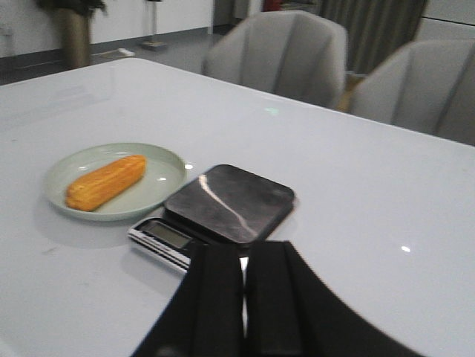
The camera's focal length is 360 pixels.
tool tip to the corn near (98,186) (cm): 41.0
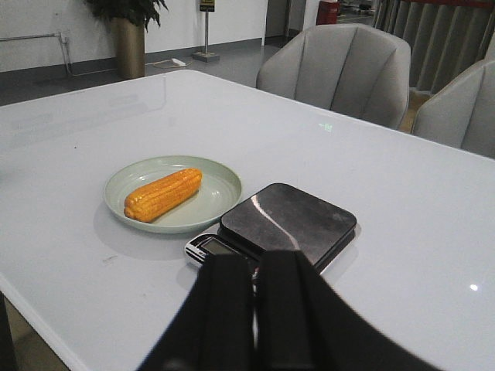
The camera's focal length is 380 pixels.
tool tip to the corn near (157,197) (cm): 40.7
